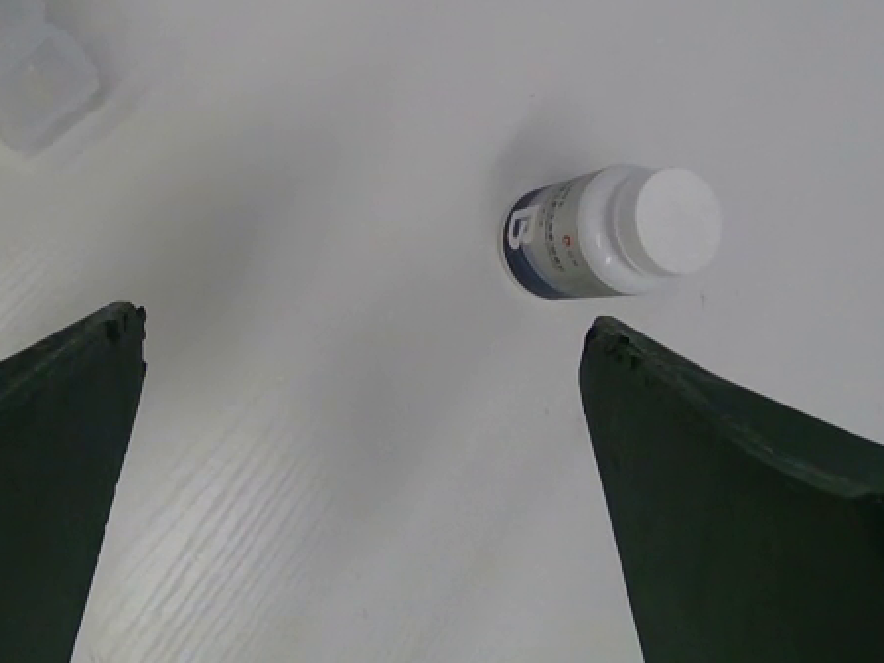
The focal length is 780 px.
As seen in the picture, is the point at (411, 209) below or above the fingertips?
above
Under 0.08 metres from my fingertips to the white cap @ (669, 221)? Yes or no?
no
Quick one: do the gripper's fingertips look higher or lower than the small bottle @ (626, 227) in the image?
lower
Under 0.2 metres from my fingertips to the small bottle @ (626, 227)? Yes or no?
yes
